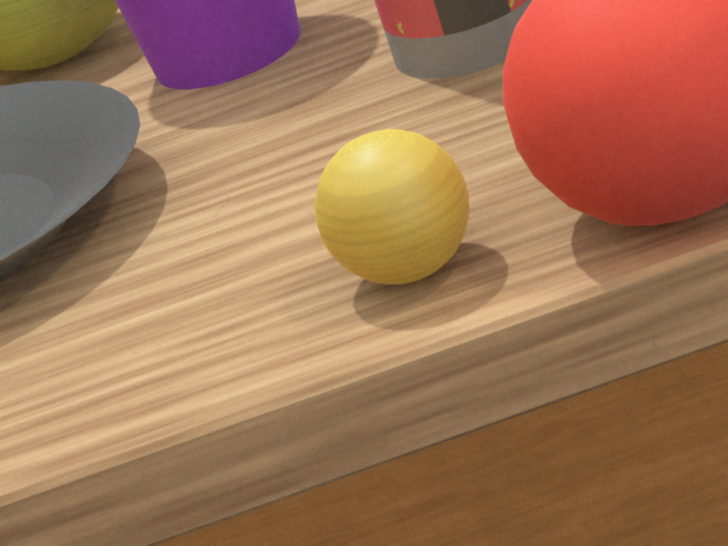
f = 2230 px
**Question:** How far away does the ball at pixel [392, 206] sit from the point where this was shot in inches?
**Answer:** Around 23.5 in.

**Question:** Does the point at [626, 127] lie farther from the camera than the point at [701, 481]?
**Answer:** No.

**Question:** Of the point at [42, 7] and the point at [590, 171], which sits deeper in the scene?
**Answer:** The point at [42, 7].

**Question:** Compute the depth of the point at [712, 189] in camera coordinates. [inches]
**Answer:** Around 22.8 in.

